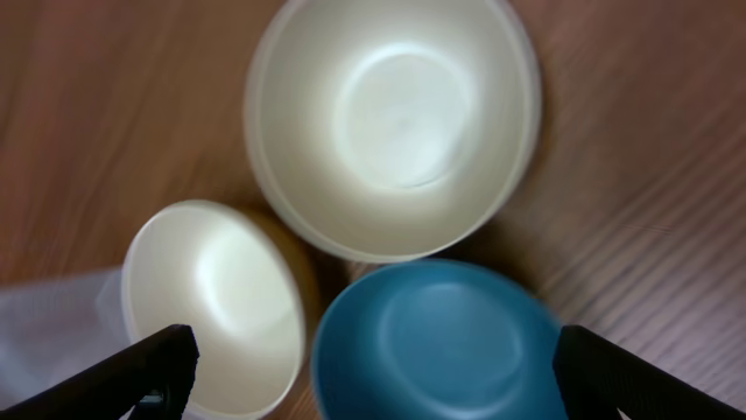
required lateral move for the blue bowl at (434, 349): Right.
Up/down (gripper camera) from the gripper's centerline to the blue bowl: Down.
